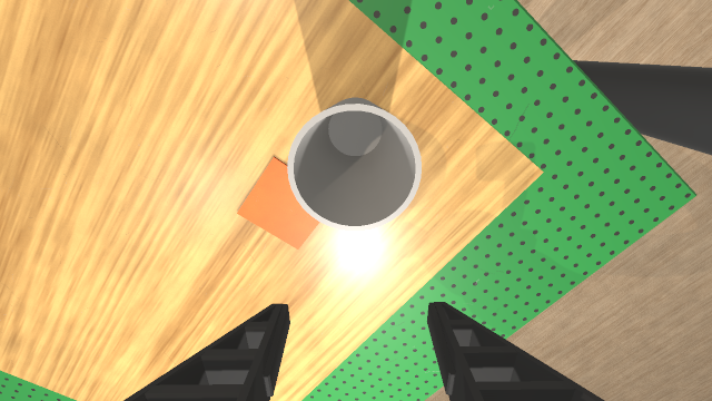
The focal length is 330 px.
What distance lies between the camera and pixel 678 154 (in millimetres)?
981

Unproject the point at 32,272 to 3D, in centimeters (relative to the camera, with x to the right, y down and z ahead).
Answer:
(-29.9, 6.6, 30.4)

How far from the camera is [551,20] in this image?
32.87 inches

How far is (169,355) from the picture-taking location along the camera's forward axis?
0.349 m

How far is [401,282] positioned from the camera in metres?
0.308

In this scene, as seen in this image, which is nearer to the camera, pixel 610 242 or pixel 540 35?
pixel 540 35

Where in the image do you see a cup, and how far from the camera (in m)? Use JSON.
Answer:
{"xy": [354, 166], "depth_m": 0.236}

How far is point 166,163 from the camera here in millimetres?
259

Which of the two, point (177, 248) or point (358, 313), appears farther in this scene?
point (358, 313)

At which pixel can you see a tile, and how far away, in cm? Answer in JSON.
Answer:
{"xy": [278, 207], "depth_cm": 27.2}

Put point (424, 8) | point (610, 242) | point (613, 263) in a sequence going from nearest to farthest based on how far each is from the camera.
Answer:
point (424, 8) → point (610, 242) → point (613, 263)

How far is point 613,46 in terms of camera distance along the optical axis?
2.820ft

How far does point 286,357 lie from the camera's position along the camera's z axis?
1.146ft

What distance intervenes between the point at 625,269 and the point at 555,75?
50.06 inches

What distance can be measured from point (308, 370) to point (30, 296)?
0.919 feet

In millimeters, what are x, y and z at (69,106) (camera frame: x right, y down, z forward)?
(-210, -69, 241)

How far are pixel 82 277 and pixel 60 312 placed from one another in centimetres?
5.6

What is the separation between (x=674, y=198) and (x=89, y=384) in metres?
0.607

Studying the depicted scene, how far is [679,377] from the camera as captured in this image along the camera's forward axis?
4.556 ft
